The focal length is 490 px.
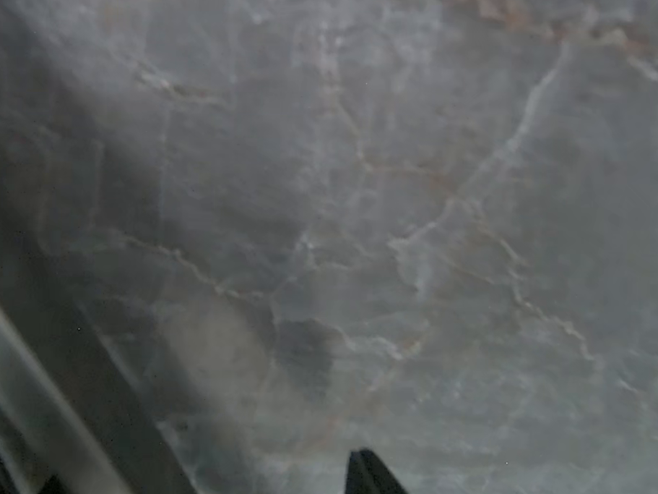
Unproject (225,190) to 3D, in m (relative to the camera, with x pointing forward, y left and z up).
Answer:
(0.074, 0.017, 0.008)

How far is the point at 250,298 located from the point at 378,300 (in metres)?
0.025

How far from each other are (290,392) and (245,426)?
0.012 metres

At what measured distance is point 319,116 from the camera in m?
0.074

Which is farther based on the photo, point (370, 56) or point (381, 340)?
point (381, 340)

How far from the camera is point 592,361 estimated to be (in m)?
0.128

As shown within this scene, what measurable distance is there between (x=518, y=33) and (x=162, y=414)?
87 mm

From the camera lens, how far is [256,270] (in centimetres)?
8.4

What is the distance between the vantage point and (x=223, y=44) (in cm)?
6.3

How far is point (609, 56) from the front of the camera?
87mm

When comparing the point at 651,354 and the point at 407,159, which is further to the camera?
the point at 651,354

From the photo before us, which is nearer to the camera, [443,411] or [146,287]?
[146,287]

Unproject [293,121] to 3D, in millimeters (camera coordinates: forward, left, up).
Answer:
(72, 6, 18)

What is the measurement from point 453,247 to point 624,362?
0.199ft

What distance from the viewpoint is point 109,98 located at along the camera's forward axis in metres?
0.060

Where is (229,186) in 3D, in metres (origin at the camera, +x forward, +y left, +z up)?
(0.074, 0.016, 0.009)

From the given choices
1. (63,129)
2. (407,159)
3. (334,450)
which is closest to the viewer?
(63,129)

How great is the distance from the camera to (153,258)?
0.075 metres

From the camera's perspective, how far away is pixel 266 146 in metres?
0.073

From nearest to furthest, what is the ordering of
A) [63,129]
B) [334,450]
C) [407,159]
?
1. [63,129]
2. [407,159]
3. [334,450]

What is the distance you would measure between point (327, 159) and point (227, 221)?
1.8 centimetres

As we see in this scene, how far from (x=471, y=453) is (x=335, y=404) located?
43mm

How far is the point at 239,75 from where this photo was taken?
0.215 feet
